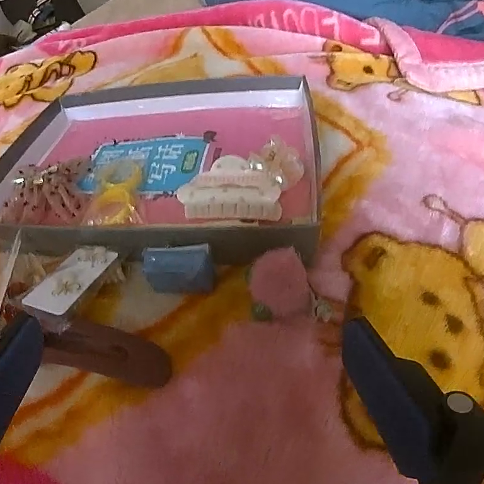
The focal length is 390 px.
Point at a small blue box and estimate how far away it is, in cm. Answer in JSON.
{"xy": [179, 271], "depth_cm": 23.5}
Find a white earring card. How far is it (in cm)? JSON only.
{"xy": [72, 283], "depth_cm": 23.2}
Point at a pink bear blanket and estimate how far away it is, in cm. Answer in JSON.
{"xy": [478, 305], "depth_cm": 18.6}
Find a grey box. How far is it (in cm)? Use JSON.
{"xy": [132, 236], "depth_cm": 25.7}
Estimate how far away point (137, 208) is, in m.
0.313
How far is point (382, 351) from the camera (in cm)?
8.8
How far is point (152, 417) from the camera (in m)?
0.185
